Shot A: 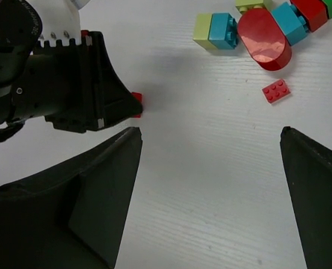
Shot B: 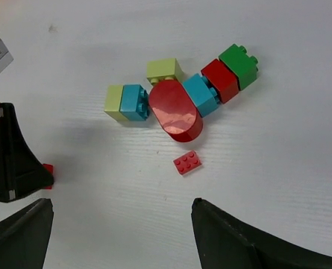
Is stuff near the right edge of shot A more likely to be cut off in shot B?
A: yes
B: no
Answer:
B: no
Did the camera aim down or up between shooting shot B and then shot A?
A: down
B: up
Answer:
A: down
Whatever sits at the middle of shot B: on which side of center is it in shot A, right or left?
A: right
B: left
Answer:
A: right
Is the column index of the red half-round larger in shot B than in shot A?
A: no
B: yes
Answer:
A: no
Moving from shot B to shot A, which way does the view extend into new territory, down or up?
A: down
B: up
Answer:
A: down
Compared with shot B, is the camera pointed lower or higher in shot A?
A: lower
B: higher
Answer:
A: lower
